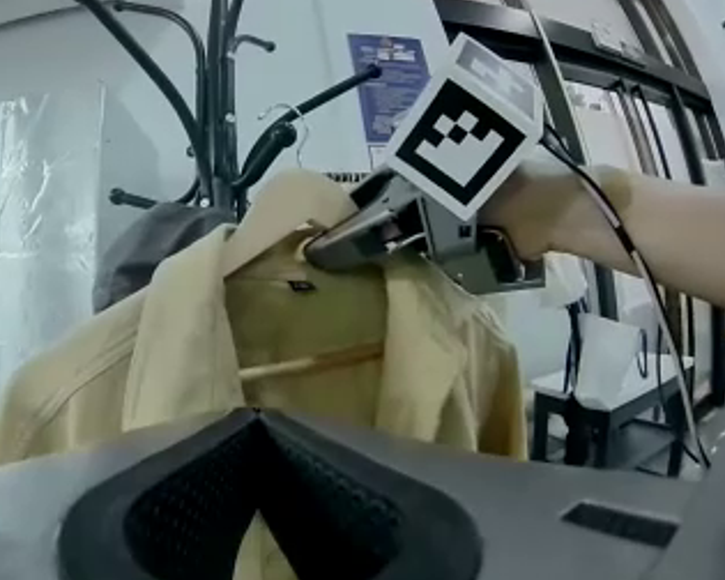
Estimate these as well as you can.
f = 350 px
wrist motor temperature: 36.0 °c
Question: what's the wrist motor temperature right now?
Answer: the wrist motor is at 36.0 °c.

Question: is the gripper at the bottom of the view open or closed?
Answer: it looks slightly open, with the tips close together and a gap below them.

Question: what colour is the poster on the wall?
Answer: blue, or bluish purple

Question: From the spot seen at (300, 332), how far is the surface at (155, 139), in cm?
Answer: 95.8 cm.

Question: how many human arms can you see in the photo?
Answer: just one

